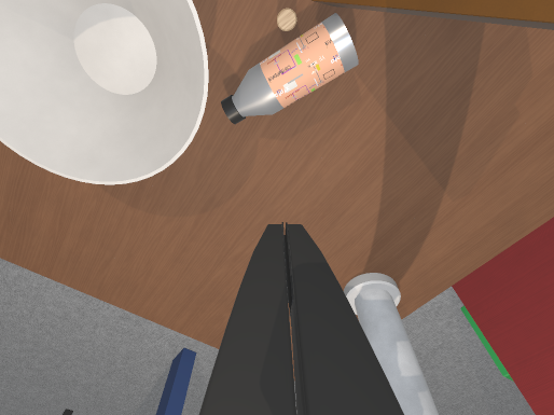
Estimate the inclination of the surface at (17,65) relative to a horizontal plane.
50°
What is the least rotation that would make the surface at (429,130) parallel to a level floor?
0°
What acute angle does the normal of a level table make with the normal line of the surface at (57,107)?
49°
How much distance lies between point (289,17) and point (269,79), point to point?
6.0 cm
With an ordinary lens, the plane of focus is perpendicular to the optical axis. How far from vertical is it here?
57°
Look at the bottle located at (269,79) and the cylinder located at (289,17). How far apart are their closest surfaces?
0.9 cm
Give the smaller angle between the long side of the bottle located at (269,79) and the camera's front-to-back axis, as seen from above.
60°
